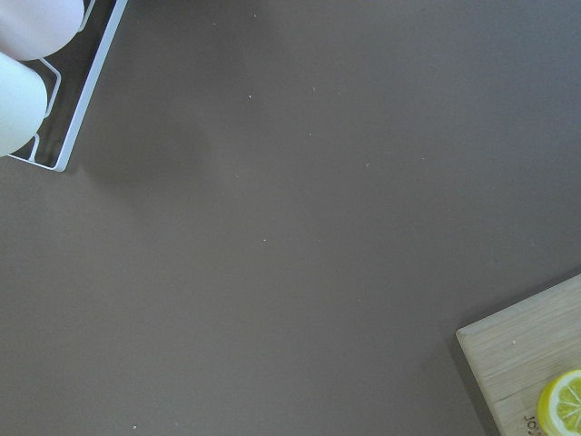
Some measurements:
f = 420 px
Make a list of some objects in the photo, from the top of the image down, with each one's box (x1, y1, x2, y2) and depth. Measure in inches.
- white cup: [0, 0, 84, 60]; 11.8 in
- white dish rack: [10, 0, 128, 172]; 15.3 in
- white cup: [0, 53, 47, 156]; 11.7 in
- wooden cutting board: [457, 275, 581, 436]; 14.4 in
- yellow lemon half: [537, 370, 581, 436]; 13.6 in

